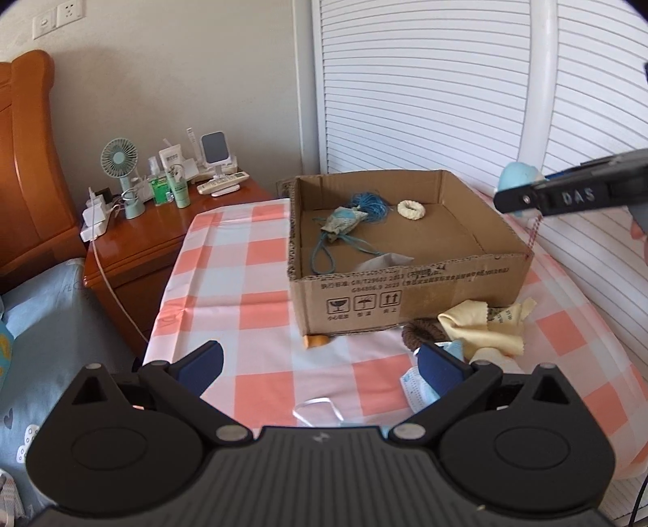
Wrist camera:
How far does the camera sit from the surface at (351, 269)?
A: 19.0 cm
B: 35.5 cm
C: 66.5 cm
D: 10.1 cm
B: 35.5 cm
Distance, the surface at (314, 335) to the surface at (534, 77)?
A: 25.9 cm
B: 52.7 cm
B: 52.7 cm
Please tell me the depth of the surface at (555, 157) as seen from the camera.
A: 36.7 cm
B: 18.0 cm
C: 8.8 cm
A: 36.7 cm
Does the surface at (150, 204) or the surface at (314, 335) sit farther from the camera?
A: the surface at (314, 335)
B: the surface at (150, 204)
B: the surface at (150, 204)
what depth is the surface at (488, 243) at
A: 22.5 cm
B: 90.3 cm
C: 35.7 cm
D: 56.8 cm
C: 35.7 cm
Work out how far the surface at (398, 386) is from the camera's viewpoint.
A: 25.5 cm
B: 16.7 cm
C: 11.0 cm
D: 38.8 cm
A: 25.5 cm
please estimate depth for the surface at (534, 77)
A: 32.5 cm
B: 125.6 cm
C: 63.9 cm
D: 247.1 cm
A: 32.5 cm
